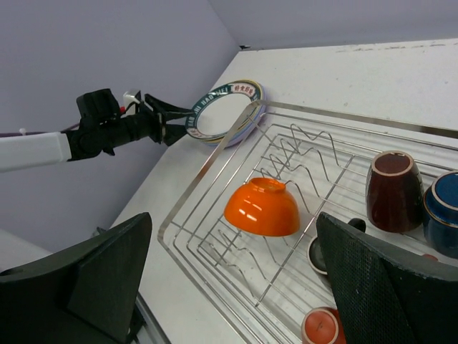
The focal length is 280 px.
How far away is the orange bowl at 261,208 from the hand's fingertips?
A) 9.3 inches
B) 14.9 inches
A) 9.3 inches
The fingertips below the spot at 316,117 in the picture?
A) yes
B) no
A) yes
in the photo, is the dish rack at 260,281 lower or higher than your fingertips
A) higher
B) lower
B) lower
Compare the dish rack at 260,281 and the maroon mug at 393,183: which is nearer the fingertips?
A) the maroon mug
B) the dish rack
A) the maroon mug
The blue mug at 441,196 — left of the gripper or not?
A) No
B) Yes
A) No
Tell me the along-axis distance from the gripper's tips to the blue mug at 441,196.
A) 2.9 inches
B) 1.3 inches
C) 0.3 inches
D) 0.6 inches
A) 2.9 inches
